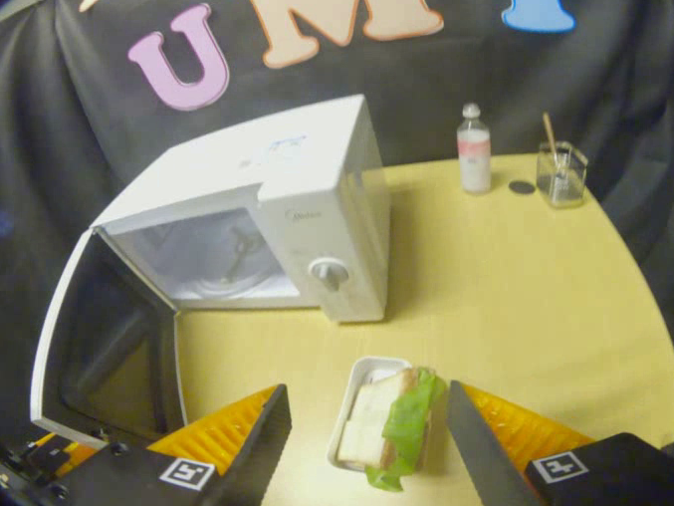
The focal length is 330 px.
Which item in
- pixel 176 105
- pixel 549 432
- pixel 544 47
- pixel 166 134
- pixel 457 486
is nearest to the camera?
pixel 549 432

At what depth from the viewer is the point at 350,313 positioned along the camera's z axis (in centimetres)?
41.7

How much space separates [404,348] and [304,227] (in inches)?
8.58

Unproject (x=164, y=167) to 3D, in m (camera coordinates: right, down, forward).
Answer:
(-0.308, -0.171, 0.485)

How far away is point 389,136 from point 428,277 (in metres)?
0.369

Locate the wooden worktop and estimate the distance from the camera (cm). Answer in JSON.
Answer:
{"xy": [523, 312], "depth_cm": 35.9}

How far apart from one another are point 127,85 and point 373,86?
0.640 m

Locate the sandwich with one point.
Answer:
(388, 424)

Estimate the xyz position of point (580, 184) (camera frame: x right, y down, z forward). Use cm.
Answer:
(42.0, -13.9, 42.0)

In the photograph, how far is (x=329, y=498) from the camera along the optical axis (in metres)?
0.260

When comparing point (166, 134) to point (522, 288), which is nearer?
point (522, 288)

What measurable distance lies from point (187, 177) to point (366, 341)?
13.81 inches

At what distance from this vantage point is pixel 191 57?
519 mm

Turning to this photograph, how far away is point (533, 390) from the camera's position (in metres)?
0.279

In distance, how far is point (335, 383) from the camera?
0.378 metres

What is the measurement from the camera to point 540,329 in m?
0.332

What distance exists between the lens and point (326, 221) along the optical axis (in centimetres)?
29.9

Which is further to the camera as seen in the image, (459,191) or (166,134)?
(166,134)

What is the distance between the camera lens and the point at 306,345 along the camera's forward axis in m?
0.438
